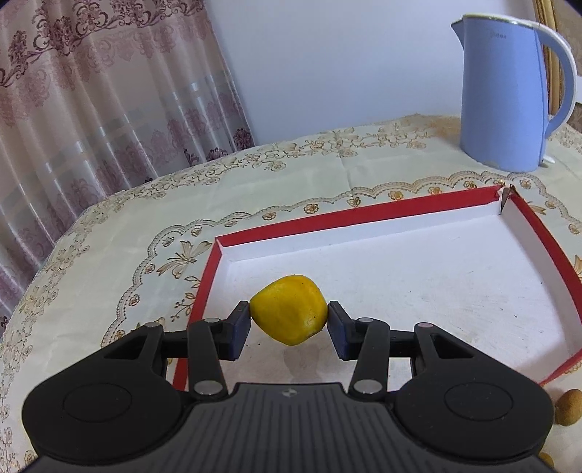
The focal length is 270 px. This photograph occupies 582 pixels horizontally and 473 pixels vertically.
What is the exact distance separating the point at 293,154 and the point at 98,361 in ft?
1.492

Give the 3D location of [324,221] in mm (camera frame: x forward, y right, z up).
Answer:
(259, 34, 19)

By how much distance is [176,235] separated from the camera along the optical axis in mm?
366

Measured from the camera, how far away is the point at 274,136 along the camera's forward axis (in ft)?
4.044

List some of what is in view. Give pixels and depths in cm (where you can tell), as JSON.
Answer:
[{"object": "small brown fruit", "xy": [567, 406]}, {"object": "round yellow fruit", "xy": [290, 315], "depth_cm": 13.6}, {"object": "tablecloth", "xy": [120, 233], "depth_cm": 42.7}, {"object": "blue kettle", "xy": [509, 95]}, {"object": "red-walled tray", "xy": [367, 215], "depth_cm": 25.2}]

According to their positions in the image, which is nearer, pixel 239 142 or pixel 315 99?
pixel 315 99

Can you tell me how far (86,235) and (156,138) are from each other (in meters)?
0.536

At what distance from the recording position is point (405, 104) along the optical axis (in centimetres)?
94.5

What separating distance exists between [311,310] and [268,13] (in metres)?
1.182

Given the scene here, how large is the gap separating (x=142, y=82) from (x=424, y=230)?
1.003 m

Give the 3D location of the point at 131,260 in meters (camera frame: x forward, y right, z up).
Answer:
(0.352, -0.230, -0.028)

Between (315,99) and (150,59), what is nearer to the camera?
(150,59)

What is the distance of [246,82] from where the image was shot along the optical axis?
3.539 feet

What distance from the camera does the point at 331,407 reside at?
0.054 m

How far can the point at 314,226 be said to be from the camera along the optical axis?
262 mm

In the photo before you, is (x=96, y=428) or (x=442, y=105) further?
(x=442, y=105)

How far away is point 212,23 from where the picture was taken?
892 mm

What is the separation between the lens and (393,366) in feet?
0.532
